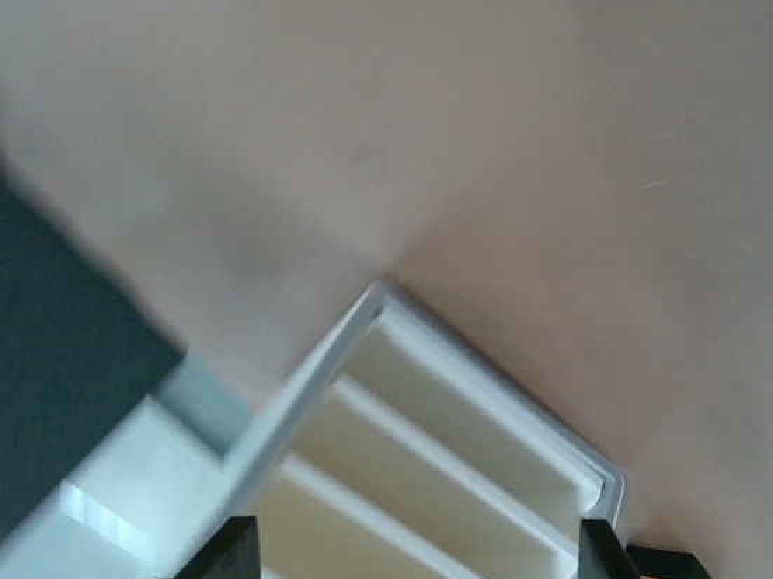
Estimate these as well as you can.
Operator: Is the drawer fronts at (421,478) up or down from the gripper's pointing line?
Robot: Down.
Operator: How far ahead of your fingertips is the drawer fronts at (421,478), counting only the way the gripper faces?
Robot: 24.1 centimeters.
